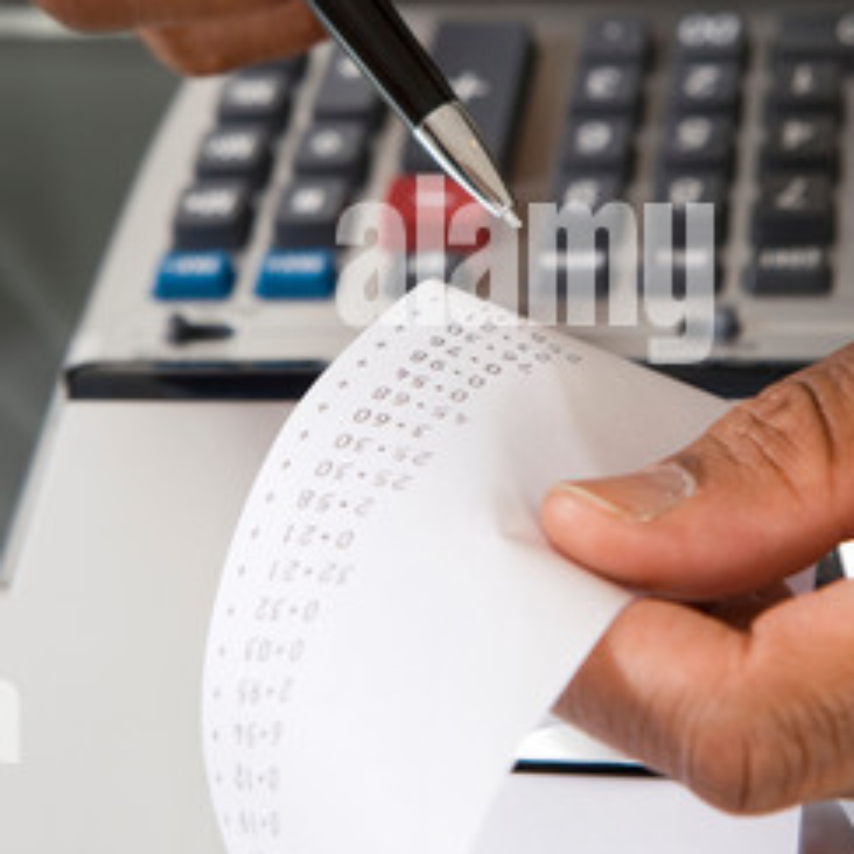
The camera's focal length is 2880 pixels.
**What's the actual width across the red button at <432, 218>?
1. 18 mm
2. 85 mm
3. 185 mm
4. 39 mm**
1

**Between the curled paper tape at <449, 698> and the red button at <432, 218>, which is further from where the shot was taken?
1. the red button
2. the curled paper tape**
1

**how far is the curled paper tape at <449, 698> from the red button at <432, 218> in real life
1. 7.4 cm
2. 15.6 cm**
2

